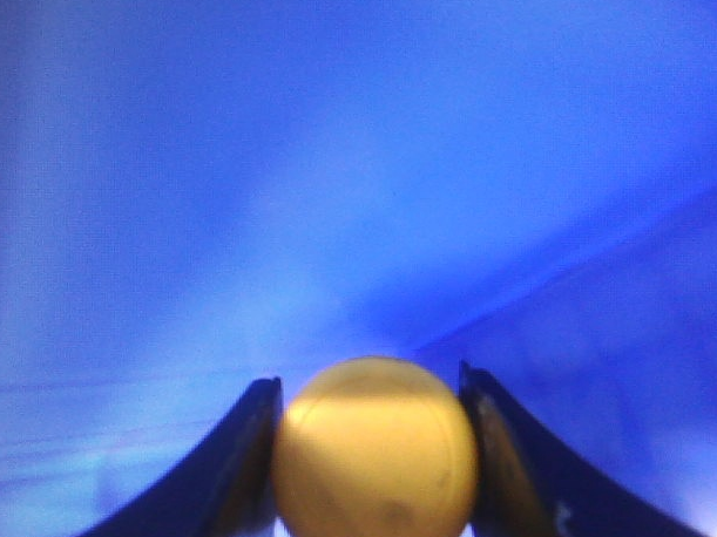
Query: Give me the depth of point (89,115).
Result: 2.7in
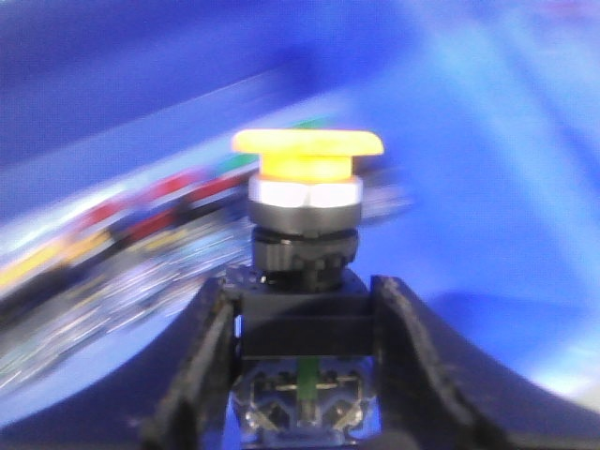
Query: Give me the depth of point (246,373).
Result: 4.1in
